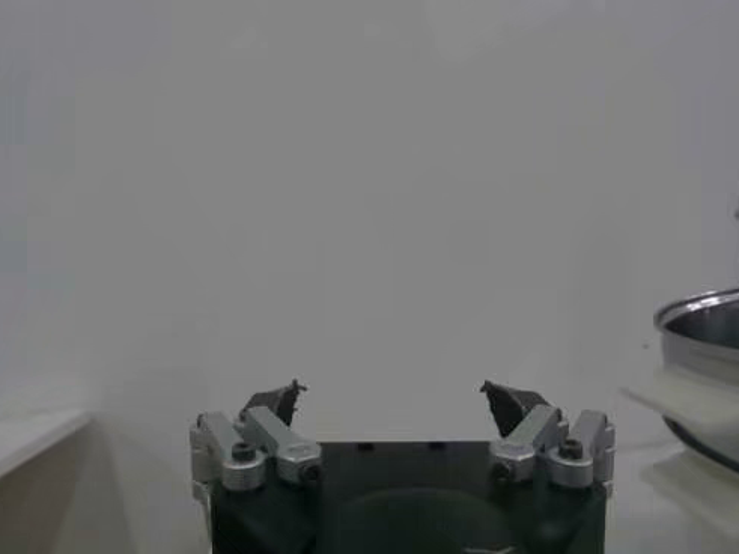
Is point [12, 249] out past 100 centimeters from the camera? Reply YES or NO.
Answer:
NO
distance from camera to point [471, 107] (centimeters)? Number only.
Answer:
58.6
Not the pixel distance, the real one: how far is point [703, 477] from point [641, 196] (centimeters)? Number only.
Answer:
39.3
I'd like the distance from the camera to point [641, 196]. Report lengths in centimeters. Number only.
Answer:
60.4
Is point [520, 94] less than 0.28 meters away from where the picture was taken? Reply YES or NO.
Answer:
NO
